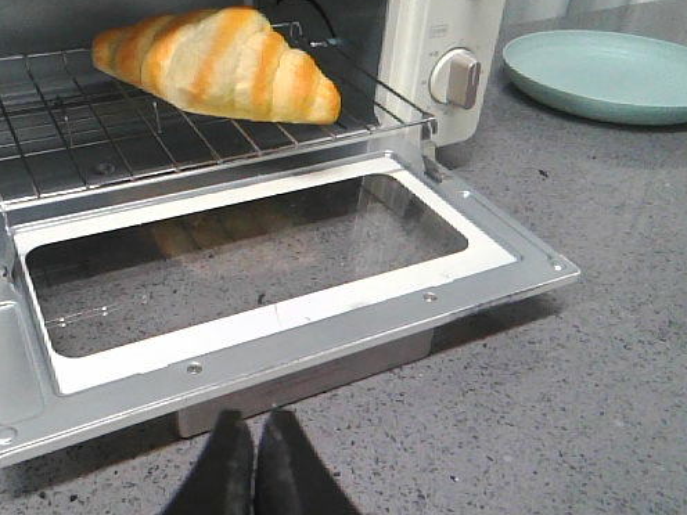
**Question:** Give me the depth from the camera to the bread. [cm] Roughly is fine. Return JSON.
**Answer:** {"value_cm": 35}

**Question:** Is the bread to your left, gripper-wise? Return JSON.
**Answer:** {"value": true}

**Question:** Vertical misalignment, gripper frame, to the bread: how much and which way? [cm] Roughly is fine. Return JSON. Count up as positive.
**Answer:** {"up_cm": 5}

